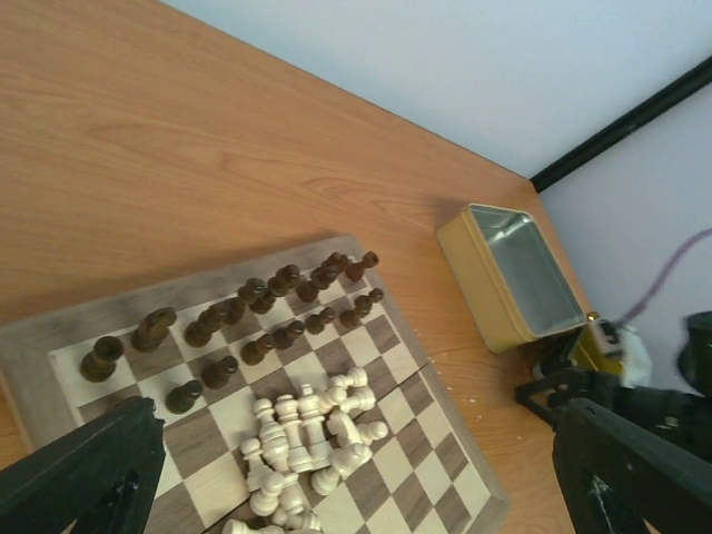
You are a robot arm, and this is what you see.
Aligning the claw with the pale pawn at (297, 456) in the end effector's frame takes 0.04 m to the left and 0.14 m down.
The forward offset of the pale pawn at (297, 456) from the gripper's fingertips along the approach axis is 0.12 m.
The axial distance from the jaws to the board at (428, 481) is 0.17 m.
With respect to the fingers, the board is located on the right.
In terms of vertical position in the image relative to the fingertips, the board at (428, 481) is further down.
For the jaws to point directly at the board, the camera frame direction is down.
